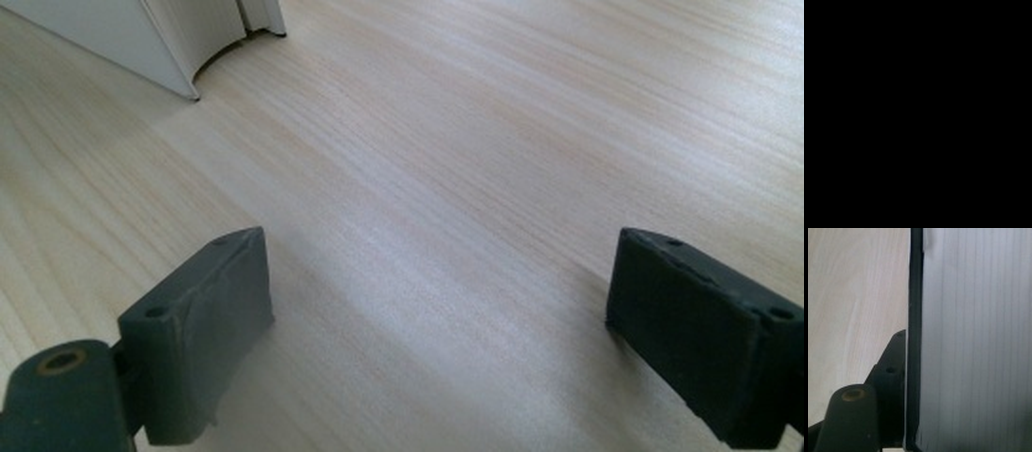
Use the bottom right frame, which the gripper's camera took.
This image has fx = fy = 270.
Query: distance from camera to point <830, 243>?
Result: Approximately 28 cm.
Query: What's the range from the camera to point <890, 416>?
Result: Approximately 8 cm.
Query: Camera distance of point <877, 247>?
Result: Approximately 28 cm.
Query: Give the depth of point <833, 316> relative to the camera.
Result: Approximately 28 cm.
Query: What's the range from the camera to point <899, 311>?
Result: Approximately 28 cm.
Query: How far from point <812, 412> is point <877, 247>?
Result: Approximately 18 cm.
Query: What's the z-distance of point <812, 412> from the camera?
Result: Approximately 28 cm.
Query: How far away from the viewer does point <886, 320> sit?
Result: Approximately 28 cm.
